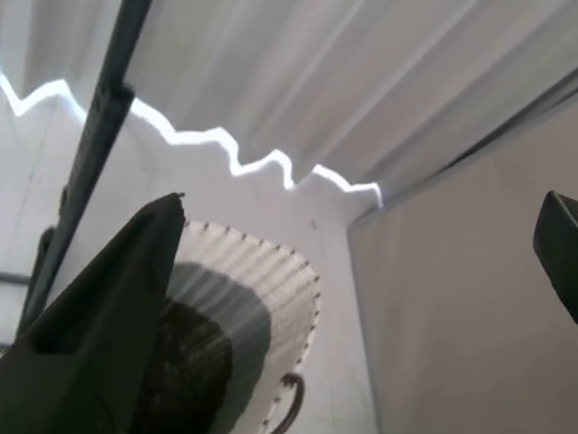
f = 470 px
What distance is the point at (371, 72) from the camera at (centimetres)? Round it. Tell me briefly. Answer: The z-distance from the camera to the point at (371, 72) is 122 centimetres.
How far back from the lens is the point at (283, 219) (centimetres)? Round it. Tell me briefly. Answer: Seen from the camera, the point at (283, 219) lies at a depth of 147 centimetres.
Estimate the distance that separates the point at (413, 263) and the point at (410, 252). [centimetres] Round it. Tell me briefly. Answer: A string stretched from the point at (413, 263) to the point at (410, 252) would measure 4 centimetres.
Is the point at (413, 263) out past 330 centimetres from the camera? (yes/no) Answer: No
